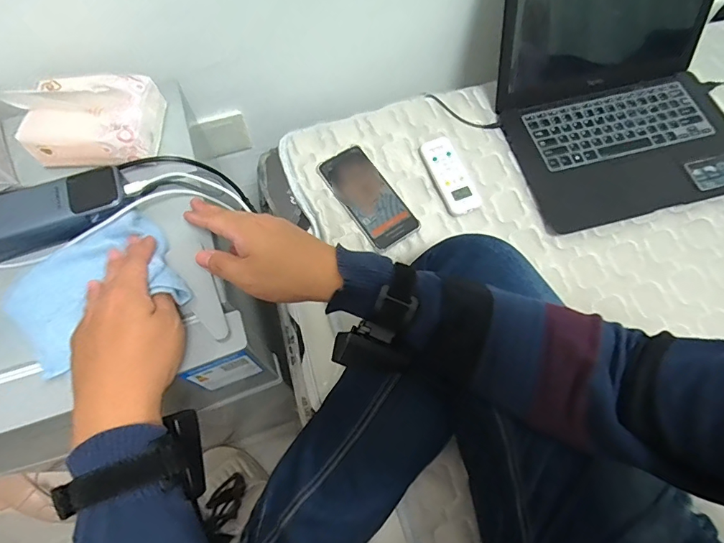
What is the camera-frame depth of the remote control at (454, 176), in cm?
64.4
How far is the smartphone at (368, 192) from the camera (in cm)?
62.8
